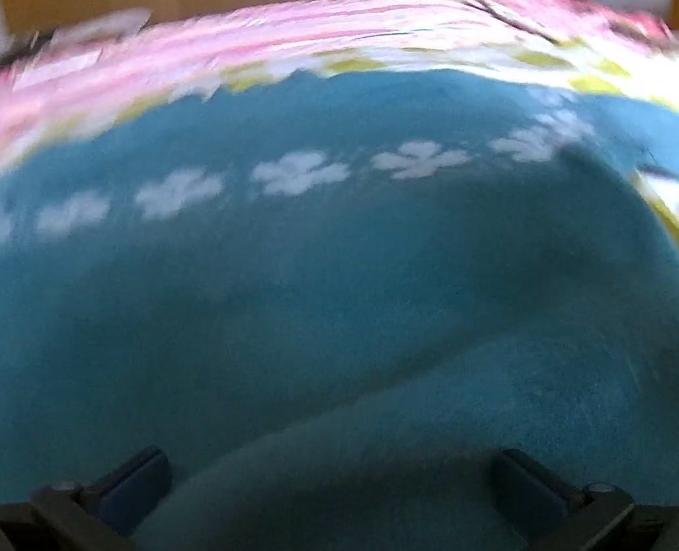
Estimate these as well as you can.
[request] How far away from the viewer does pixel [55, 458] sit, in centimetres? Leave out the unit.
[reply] 14.3
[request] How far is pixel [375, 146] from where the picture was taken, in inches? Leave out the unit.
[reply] 11.9
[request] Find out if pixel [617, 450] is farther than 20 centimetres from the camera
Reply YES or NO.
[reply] NO
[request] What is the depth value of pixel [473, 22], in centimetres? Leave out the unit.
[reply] 73.4
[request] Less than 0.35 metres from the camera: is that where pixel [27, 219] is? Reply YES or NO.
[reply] YES
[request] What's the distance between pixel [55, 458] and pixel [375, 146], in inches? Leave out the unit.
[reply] 9.7
